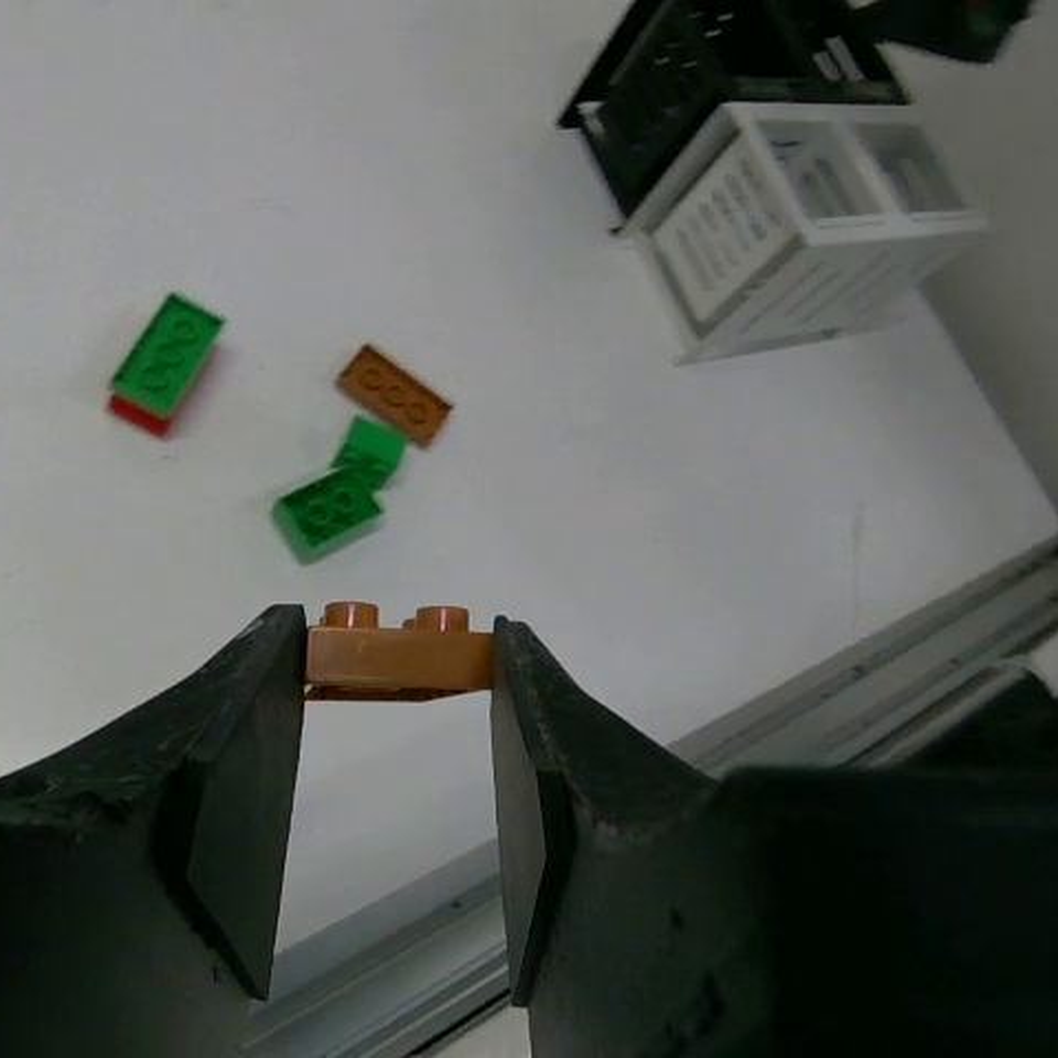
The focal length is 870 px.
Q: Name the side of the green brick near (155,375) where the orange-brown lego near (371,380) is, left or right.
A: Right.
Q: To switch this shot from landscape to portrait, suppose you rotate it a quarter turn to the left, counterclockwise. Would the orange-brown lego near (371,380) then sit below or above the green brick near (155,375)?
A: Above.
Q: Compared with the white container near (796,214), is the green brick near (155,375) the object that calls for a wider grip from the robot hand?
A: No.
